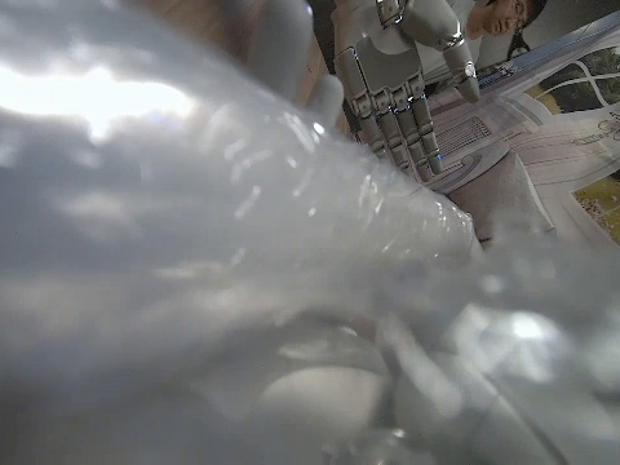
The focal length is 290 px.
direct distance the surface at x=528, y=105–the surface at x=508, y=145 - 15 cm
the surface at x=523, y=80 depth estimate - 78 cm
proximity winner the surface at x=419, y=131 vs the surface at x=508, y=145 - The surface at x=419, y=131
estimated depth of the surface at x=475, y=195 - 62 cm
